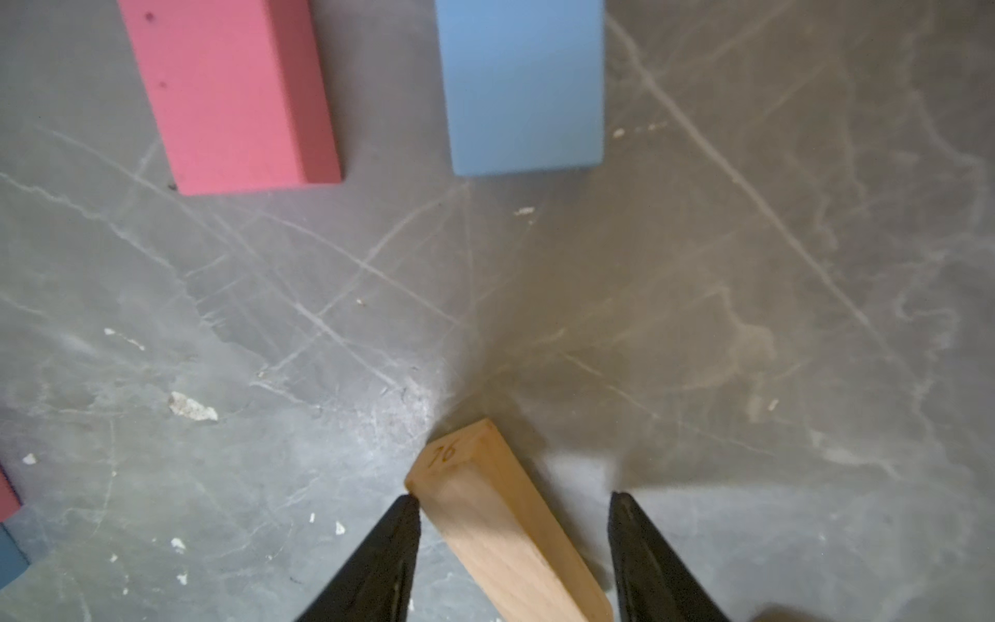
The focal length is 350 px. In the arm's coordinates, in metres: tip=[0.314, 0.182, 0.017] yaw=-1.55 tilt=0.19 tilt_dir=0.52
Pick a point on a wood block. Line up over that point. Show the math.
Wood block: at (468, 480)
Going straight down, the gripper lands at: (510, 512)
Gap right in the image ≈ -0.010 m
Gap up in the image ≈ 0.013 m
Image right, in the arm's axes = (cos(yaw), sin(yaw)) = (cos(-1.55), sin(-1.55)) = (0.021, -1.000)
Image up, in the arm's axes = (-sin(yaw), cos(yaw)) = (1.000, 0.021)
Move = gap right * image right + gap up * image up = -0.010 * (0.021, -1.000) + 0.013 * (1.000, 0.021) = (0.013, 0.010) m
Goal = tip + move = (0.314, 0.182) + (0.013, 0.010) = (0.327, 0.192) m
Length of the move = sqrt(0.013^2 + 0.010^2) = 0.016 m
Lined up before moving (within 0.02 m)? 0.016 < 0.02, so yes
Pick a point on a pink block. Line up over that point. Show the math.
Pink block: at (226, 57)
Going straight down, the gripper lands at: (510, 512)
Gap right in the image ≈ -0.054 m
Gap up in the image ≈ 0.099 m
Image right, in the arm's axes = (cos(yaw), sin(yaw)) = (cos(-1.55), sin(-1.55)) = (0.021, -1.000)
Image up, in the arm's axes = (-sin(yaw), cos(yaw)) = (1.000, 0.021)
Move = gap right * image right + gap up * image up = -0.054 * (0.021, -1.000) + 0.099 * (1.000, 0.021) = (0.098, 0.056) m
Goal = tip + move = (0.314, 0.182) + (0.098, 0.056) = (0.412, 0.238) m
Length of the move = sqrt(0.098^2 + 0.056^2) = 0.113 m
Lined up before moving (within 0.02 m)? 0.113 >= 0.02, so no
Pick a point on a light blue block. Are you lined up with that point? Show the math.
Light blue block: at (523, 50)
Going straight down, the gripper lands at: (510, 512)
Gap right in the image ≈ 0.002 m
Gap up in the image ≈ 0.099 m
Image right, in the arm's axes = (cos(yaw), sin(yaw)) = (cos(-1.55), sin(-1.55)) = (0.021, -1.000)
Image up, in the arm's axes = (-sin(yaw), cos(yaw)) = (1.000, 0.021)
Move = gap right * image right + gap up * image up = 0.002 * (0.021, -1.000) + 0.099 * (1.000, 0.021) = (0.099, 0.000) m
Goal = tip + move = (0.314, 0.182) + (0.099, 0.000) = (0.413, 0.182) m
Length of the move = sqrt(0.099^2 + 0.000^2) = 0.099 m
Lined up (within 0.02 m)? 0.099 >= 0.02, so no
